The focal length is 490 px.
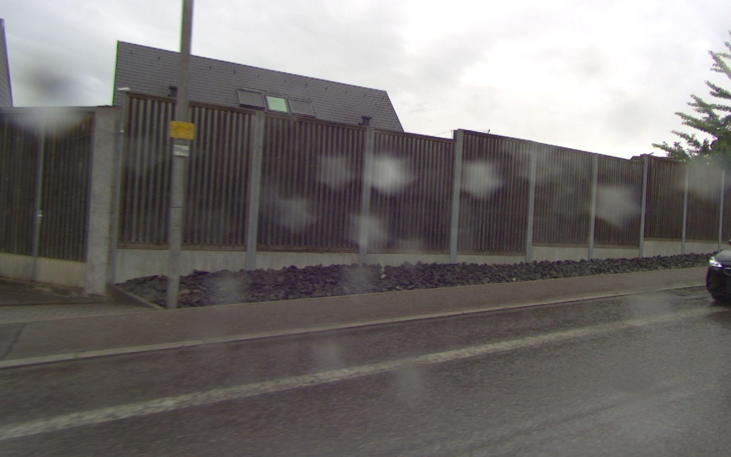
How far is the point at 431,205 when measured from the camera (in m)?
10.8

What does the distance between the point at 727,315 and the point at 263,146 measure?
865cm

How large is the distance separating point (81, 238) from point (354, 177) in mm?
4964

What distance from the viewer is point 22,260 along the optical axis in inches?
337

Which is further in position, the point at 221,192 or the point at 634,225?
the point at 634,225

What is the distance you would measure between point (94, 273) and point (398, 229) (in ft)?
18.7

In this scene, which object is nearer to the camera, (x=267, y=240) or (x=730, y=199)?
(x=267, y=240)

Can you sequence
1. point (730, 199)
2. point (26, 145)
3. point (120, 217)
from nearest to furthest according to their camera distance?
1. point (120, 217)
2. point (26, 145)
3. point (730, 199)

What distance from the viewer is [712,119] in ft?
73.7

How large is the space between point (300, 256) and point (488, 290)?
3.58 metres

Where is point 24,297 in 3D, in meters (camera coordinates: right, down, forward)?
(-5.74, 1.11, 8.29)

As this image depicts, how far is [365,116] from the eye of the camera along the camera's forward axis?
28.4 meters

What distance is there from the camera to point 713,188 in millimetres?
16940

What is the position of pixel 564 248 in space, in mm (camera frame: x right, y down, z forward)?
(5277, 513, 12898)

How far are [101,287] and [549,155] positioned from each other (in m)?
10.3

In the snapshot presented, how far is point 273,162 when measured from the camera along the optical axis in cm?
906

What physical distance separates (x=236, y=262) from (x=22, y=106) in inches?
177

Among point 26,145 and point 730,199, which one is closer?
point 26,145

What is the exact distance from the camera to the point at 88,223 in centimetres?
796

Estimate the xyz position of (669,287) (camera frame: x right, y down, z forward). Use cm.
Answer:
(599, 112, 959)

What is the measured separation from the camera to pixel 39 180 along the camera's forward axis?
334 inches

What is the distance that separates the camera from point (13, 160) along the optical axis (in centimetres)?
862

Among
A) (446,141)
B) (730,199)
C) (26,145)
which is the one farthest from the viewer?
(730,199)
